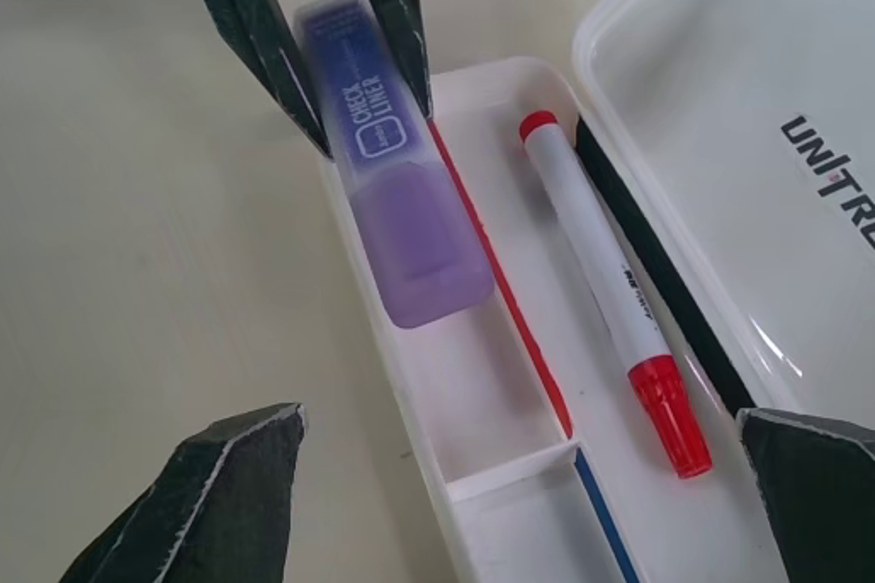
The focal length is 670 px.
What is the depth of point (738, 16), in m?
0.193
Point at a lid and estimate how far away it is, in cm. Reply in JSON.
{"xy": [807, 116], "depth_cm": 17.8}
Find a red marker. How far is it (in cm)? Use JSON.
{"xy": [641, 345], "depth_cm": 18.4}
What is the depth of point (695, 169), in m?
0.200
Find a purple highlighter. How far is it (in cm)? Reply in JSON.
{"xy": [425, 255], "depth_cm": 14.3}
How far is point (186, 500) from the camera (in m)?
0.068
